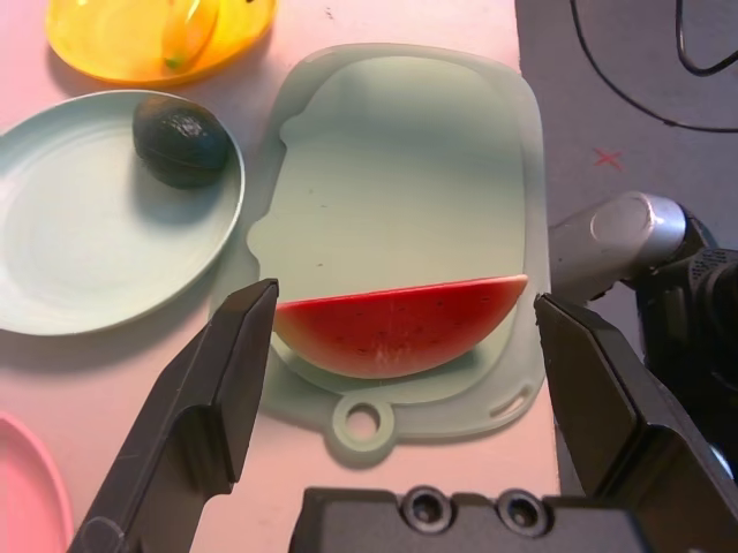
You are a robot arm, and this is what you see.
For the log: distance between the watermelon at (398, 328) and point (590, 46) in centimeters? Number only.
160.3
The watermelon at (398, 328) is how far from the camera in centimeters? Number only.
22.0
Is the camera closer to point (590, 46) than to point (640, 166)?
No
Now find how far point (624, 380) is from point (672, 143). Measure in centimeters. Number only.
145.1
What's the range from the camera to point (578, 66) in centimeters? Number only.
140.7
Estimate the distance between the camera and point (579, 297). Measure in centimeters. Number only.
61.0
How much more distant from the viewpoint is point (672, 143) than point (624, 380) in centimeters? Number only.
115.4
In this picture, how far from the camera is point (255, 263) in centimeters? Number only.
30.7
